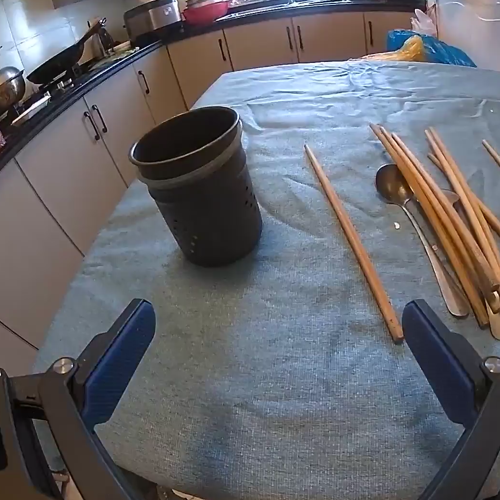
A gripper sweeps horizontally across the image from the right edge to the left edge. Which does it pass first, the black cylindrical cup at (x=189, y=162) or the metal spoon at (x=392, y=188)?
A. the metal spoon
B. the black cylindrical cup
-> A
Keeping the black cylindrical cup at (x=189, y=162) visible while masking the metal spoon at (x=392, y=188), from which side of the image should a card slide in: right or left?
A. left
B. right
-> B
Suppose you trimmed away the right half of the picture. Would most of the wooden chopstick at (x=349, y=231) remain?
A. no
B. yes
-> A
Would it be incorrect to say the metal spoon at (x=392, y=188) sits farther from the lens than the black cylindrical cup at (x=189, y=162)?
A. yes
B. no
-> B
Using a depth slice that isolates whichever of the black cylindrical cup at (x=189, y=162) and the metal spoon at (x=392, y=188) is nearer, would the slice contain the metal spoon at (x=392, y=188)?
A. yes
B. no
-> B
